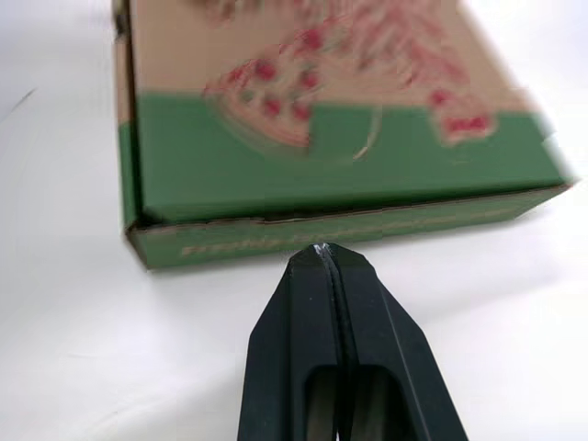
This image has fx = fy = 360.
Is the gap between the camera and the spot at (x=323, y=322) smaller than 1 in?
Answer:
no
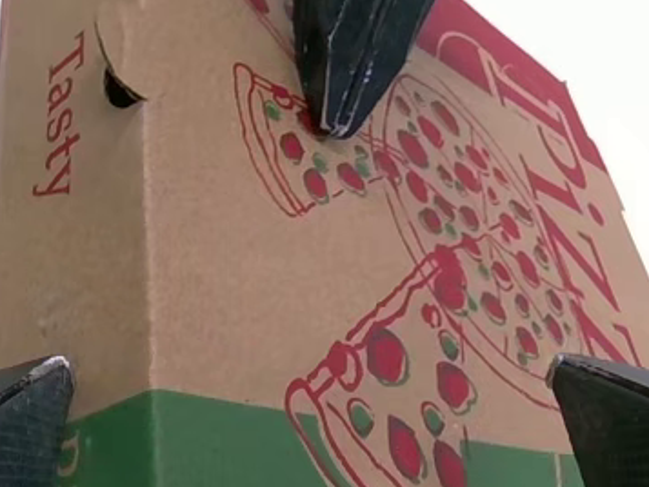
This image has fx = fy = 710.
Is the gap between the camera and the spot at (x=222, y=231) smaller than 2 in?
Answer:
no
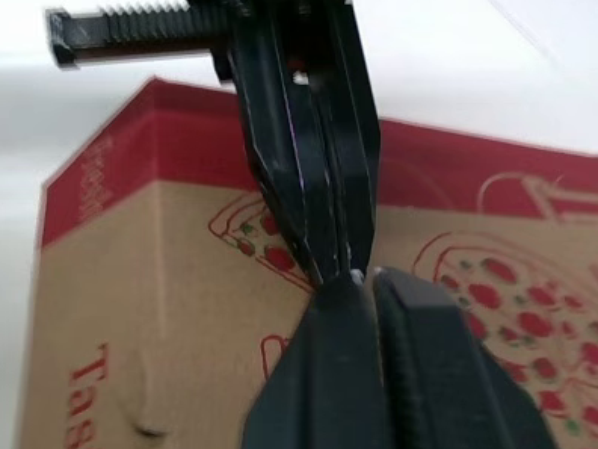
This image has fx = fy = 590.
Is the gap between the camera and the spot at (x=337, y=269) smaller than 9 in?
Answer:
yes
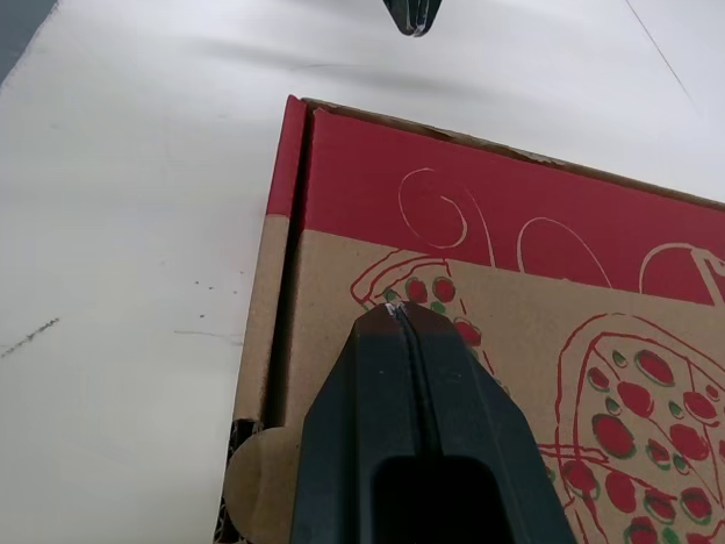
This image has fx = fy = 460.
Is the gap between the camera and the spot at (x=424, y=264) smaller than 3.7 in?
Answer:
no
